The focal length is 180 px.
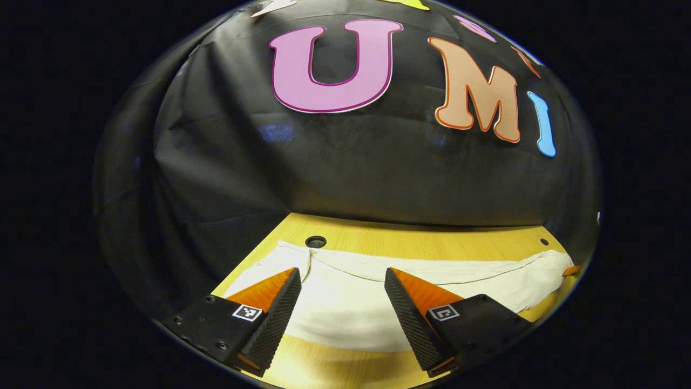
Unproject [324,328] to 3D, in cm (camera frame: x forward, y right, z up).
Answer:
(22.2, -3.7, -26.4)

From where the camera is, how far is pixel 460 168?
0.381m

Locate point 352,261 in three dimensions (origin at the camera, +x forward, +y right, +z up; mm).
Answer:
(393, 19, -174)

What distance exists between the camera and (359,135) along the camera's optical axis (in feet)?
1.250

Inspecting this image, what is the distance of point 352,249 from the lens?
0.441 metres

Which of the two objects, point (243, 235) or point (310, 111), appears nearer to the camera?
point (310, 111)

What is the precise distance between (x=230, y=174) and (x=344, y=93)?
409 millimetres

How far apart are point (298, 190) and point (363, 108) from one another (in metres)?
0.320

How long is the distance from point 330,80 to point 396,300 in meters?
0.445

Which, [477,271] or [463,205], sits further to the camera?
[463,205]

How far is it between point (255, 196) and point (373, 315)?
19.09 inches

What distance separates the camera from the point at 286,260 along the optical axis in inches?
15.30

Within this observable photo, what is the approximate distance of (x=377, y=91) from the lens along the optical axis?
308 millimetres

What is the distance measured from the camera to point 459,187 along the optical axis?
16.22 inches

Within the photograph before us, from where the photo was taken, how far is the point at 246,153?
435mm

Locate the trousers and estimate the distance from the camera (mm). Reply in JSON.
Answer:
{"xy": [345, 308], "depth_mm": 267}

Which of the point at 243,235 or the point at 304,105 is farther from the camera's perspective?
the point at 243,235

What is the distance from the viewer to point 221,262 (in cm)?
50.9
